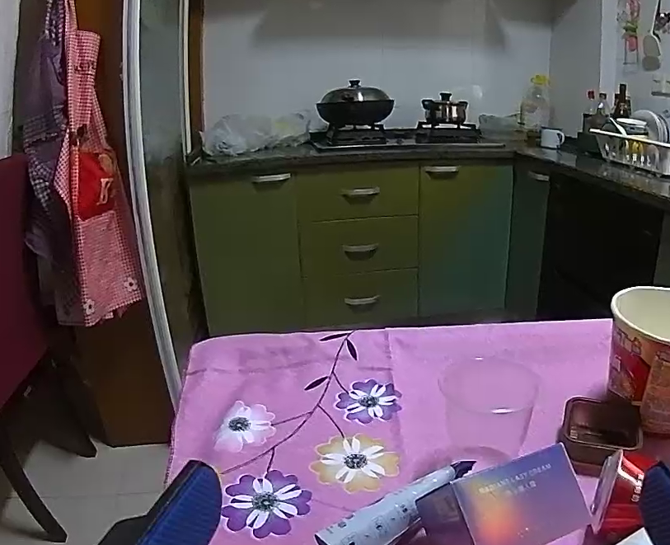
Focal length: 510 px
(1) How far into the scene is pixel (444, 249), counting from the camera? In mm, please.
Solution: 1966 mm
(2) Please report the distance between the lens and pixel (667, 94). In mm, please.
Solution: 1575 mm
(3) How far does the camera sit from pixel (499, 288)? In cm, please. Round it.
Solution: 205 cm
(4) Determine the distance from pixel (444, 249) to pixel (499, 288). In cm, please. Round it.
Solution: 32 cm
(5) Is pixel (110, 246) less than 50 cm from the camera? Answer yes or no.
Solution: no
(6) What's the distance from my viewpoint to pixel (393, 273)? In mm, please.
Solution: 1976 mm
